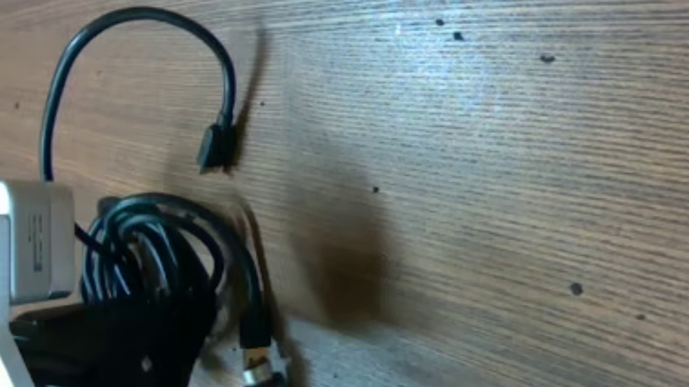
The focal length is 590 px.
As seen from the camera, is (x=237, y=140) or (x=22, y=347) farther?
(x=237, y=140)

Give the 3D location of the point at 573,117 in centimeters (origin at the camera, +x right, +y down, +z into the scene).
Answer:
(7.5, -2.5, 18.8)

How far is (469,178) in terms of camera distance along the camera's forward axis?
0.709 feet

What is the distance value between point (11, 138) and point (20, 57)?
2.67 inches

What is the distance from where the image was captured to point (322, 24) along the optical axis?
25.3 cm

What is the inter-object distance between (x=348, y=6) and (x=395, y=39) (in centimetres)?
2.8

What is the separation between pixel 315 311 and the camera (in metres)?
0.279

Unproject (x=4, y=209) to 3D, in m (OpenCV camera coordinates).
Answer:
(-0.111, 0.006, 0.202)

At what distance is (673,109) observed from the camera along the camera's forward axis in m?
0.168

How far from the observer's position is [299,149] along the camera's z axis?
0.271 m

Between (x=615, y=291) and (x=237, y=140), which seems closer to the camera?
(x=615, y=291)

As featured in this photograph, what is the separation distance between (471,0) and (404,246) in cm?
9.8

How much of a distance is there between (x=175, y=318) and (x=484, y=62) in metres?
0.177

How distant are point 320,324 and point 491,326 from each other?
0.089 meters

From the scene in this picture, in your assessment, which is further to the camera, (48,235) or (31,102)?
(31,102)

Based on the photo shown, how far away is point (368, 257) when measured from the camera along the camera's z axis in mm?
253

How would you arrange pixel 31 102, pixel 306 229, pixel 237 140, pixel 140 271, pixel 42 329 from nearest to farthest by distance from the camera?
pixel 42 329, pixel 306 229, pixel 237 140, pixel 140 271, pixel 31 102

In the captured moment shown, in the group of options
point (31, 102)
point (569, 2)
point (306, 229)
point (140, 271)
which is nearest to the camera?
point (569, 2)

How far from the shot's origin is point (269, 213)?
0.290 meters

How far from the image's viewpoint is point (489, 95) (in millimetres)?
206

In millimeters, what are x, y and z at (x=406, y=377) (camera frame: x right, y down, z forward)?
(27, 78, 248)

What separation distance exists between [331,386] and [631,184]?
16.7 centimetres

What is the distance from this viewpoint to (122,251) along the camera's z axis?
31.6 centimetres
